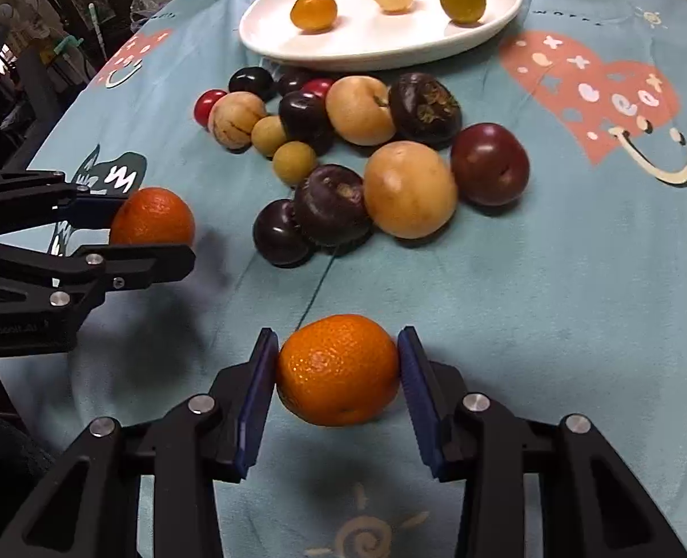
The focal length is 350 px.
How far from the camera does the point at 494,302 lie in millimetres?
146

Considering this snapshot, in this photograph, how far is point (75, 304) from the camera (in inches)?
3.63

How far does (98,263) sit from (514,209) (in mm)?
185

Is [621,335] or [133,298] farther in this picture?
[133,298]

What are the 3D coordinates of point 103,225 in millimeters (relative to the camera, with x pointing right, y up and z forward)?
(-125, 25, 151)

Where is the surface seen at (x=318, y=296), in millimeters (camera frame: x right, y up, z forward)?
(-12, -8, 167)

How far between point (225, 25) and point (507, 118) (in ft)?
1.134

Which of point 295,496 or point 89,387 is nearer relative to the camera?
point 295,496

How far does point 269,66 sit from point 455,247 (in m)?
0.223

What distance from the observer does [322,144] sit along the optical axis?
0.641 ft

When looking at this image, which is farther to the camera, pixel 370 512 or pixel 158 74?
pixel 158 74

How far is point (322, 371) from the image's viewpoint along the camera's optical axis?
0.349ft

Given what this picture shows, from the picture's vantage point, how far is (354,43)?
0.234m

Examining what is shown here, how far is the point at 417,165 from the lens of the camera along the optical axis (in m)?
0.141

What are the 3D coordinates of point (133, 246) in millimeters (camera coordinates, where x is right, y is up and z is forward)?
(-84, 12, 122)

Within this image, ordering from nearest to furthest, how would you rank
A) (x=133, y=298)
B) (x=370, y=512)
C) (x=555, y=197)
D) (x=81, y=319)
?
(x=81, y=319) → (x=370, y=512) → (x=555, y=197) → (x=133, y=298)

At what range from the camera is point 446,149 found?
183mm

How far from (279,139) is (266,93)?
0.067m

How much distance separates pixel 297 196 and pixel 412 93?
0.274 feet

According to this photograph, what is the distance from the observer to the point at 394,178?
14.2cm

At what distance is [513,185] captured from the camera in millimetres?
142

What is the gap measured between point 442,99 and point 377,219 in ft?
0.273

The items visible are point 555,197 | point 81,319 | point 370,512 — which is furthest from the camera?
point 555,197
